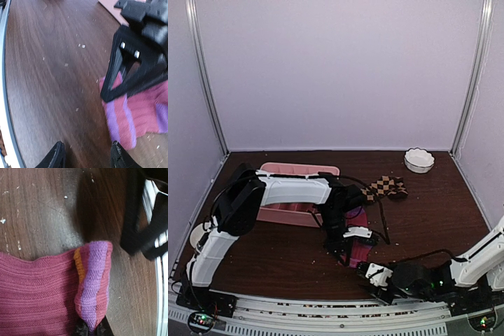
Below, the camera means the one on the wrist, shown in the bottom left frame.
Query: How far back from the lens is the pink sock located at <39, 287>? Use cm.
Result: 7.6 cm
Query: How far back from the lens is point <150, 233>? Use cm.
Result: 6.2 cm
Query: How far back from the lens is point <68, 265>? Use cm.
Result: 8.4 cm
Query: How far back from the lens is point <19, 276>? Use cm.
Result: 7.0 cm
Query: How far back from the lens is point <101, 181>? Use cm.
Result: 10.5 cm
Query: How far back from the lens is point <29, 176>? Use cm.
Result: 7.5 cm
